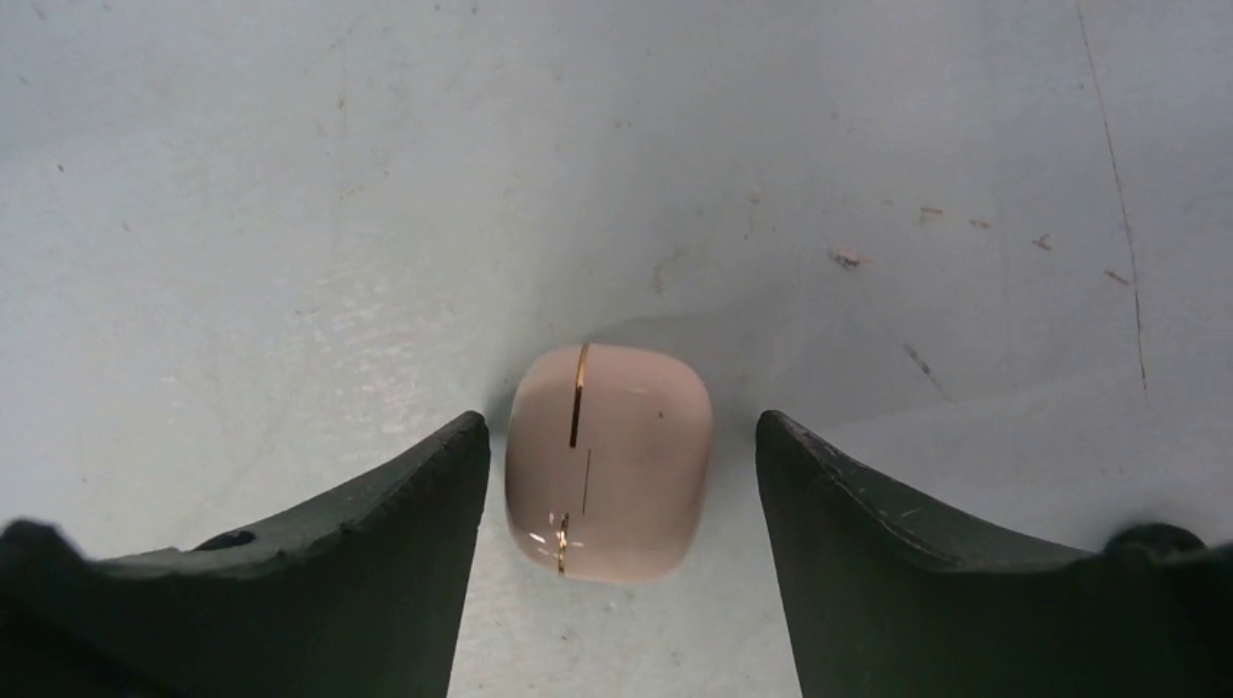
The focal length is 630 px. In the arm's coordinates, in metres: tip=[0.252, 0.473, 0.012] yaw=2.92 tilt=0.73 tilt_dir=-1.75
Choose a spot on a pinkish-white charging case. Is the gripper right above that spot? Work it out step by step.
Pinkish-white charging case: pixel (609, 420)
Going straight down, the gripper lands at: (618, 425)
Offset right in the picture ≈ -0.001 m
Offset up in the picture ≈ 0.007 m
Picture right, in the arm's axes = (cos(yaw), sin(yaw)) = (cos(2.92), sin(2.92)) = (-0.976, 0.220)
Picture up, in the arm's axes = (-sin(yaw), cos(yaw)) = (-0.220, -0.976)
Move = offset right · picture right + offset up · picture up = -0.001 · (-0.976, 0.220) + 0.007 · (-0.220, -0.976) = (-0.001, -0.007) m
Goal = tip + move = (0.252, 0.473) + (-0.001, -0.007) = (0.251, 0.466) m
Distance to move = √((-0.001)² + (-0.007)²) = 0.007 m
Lined up (within 0.02 m)? 0.007 < 0.02, so yes
